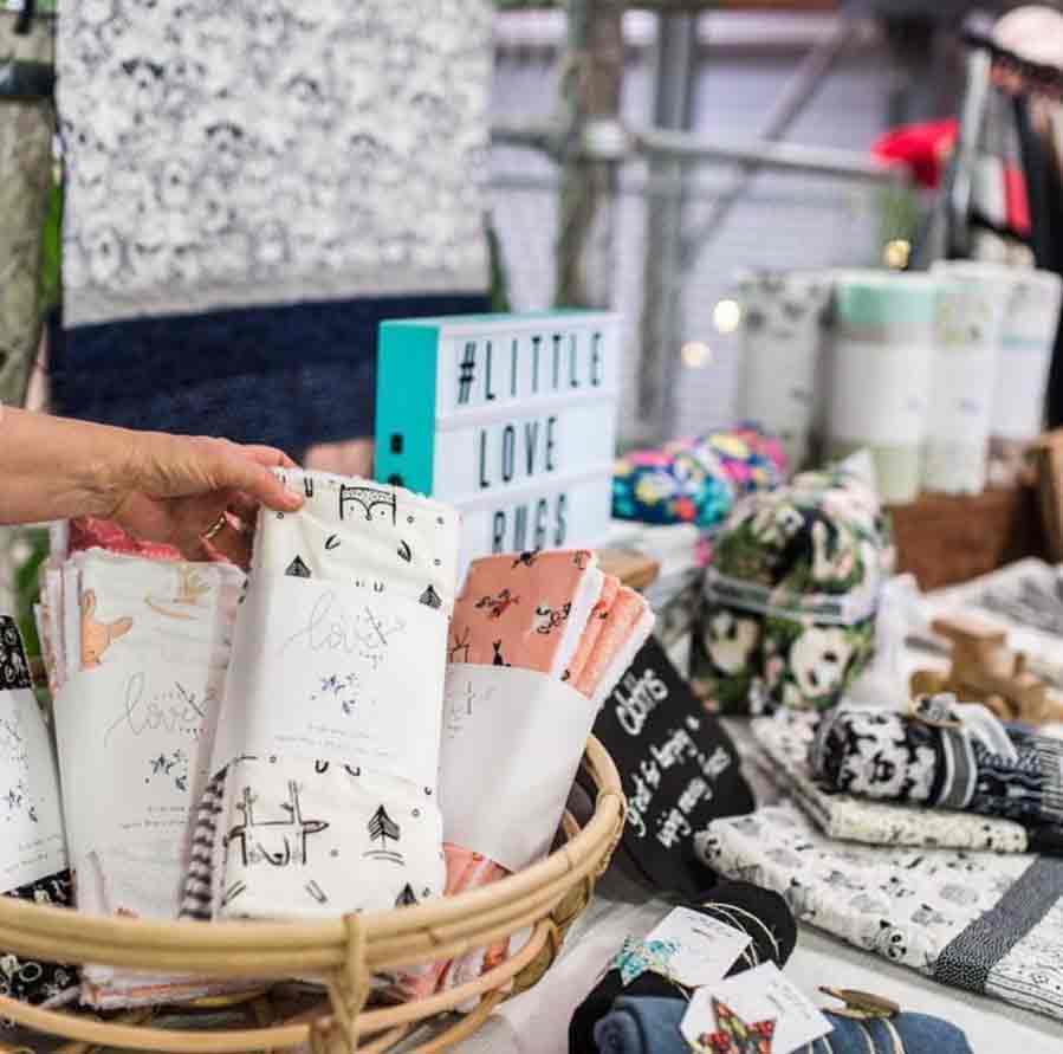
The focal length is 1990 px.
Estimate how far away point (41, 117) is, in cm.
162.6
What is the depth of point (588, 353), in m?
1.639
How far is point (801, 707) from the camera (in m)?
1.747
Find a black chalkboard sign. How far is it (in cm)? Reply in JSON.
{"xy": [668, 770], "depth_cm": 147.0}
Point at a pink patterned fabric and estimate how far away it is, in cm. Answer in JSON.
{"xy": [546, 657], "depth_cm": 124.8}
